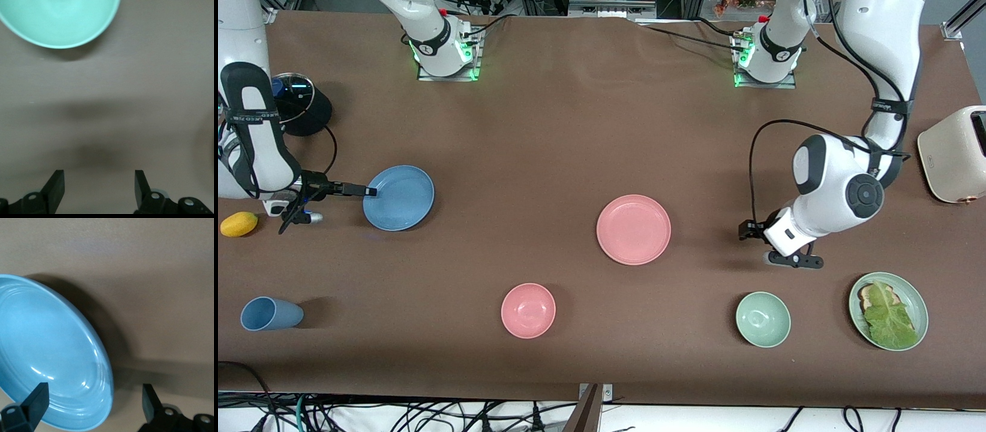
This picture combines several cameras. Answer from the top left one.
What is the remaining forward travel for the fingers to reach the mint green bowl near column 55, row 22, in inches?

3.0

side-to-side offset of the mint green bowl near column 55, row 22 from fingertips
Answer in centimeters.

6.0 left

